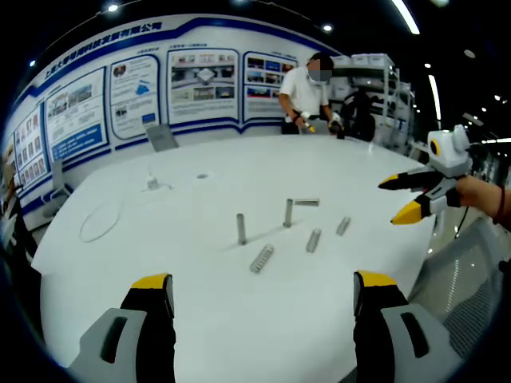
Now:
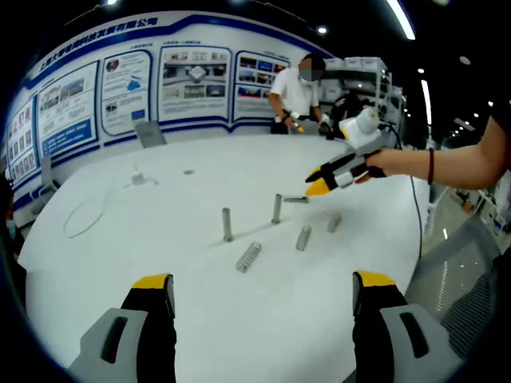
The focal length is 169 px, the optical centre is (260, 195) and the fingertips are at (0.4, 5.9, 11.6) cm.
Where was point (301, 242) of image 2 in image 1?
[311, 244]
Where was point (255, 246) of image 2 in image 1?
[267, 249]
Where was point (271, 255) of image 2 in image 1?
[283, 257]
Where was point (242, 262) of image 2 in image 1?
[255, 264]
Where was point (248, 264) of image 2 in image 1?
[261, 266]
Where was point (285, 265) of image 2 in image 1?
[296, 266]
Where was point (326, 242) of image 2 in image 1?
[336, 244]
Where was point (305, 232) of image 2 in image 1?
[315, 234]
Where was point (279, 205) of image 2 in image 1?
[290, 209]
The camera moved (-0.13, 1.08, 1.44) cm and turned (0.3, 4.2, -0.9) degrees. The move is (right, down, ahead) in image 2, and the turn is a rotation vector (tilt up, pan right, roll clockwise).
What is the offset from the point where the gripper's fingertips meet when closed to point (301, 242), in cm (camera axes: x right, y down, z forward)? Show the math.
Same point in image 1: (311, 244)
Lens distortion: small
Without the rotation = (311, 244) rotated by (-0.3, -4.2, 0.9) degrees = (297, 245)
Parallax in x = 297 - 301 = -4 px, too small to triangulate
Estimated depth: about 26.1 cm
Right of the camera: about 6.7 cm
Down from the camera: about 7.6 cm
Offset = (right, down, depth) - fingertips = (6.7, 7.6, 26.1) - (0.4, 5.9, 11.6) = (6.3, 1.7, 14.5) cm
Between the fingers? no
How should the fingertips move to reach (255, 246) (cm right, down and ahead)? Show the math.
Same point in image 1: (267, 249)
Lens distortion: small
Without the rotation = (267, 249) rotated by (-0.3, -4.2, 0.9) degrees = (254, 250)
Parallax in y = 250 - 246 = 4 px, too small to triangulate
Estimated depth: about 25.0 cm
Right of the camera: about -0.8 cm
Down from the camera: about 7.9 cm
Offset = (right, down, depth) - fingertips = (-0.8, 7.9, 25.0) - (0.4, 5.9, 11.6) = (-1.2, 2.0, 13.4) cm
Between the fingers? no
